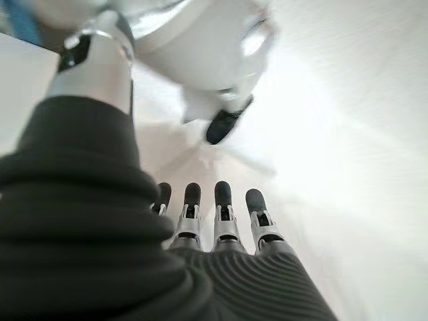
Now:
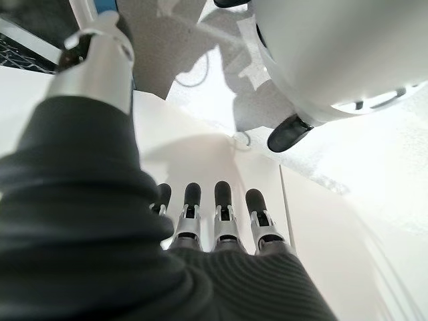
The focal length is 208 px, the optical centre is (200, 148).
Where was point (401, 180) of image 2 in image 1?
[308, 161]
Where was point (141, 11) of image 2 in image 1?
out of view
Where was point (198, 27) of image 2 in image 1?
out of view
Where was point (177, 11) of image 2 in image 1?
out of view
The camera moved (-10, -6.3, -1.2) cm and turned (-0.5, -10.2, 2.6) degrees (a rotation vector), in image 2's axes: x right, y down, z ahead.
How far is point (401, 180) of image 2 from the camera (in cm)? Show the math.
In image 1: (308, 161)
Lens distortion: too large to triangulate
Estimated depth ≈ 54.1 cm
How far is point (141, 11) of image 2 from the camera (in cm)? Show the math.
In image 1: out of view, so can't triangulate
Estimated depth ≈ 62.3 cm
